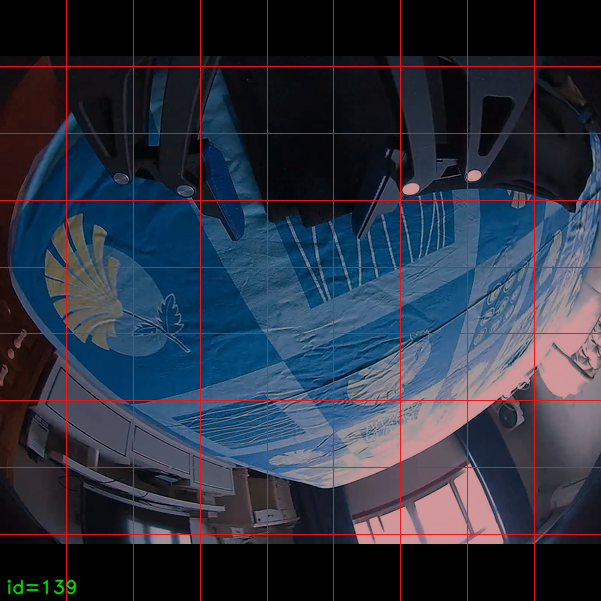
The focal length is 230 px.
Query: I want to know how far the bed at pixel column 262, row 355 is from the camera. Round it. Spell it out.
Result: twenty-one centimetres
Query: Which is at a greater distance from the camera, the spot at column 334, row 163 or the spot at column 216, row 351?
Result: the spot at column 216, row 351
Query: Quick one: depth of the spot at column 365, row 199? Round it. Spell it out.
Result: nine centimetres
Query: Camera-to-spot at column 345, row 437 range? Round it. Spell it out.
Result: forty centimetres
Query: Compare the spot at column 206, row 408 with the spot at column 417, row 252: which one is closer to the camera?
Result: the spot at column 417, row 252
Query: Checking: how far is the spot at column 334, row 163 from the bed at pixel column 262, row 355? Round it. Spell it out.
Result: seventeen centimetres
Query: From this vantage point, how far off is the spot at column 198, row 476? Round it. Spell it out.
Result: one hundred five centimetres
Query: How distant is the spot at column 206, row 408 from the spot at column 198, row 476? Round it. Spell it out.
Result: one hundred forty-four centimetres
